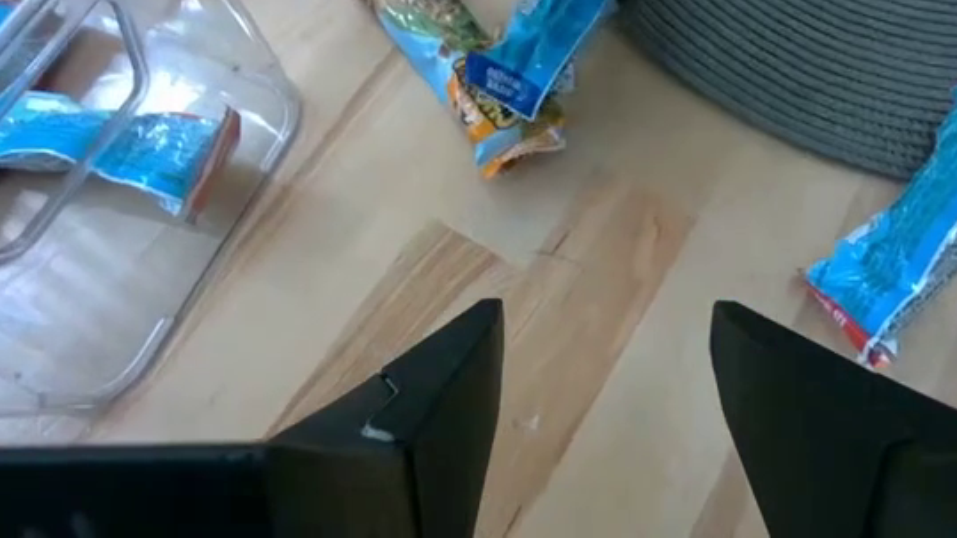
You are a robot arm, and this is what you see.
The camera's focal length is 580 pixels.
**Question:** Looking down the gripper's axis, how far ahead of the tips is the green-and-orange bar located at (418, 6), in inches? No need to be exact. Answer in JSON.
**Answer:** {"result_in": 6}

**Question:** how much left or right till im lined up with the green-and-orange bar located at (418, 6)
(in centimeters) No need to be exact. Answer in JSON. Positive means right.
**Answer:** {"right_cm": -7}

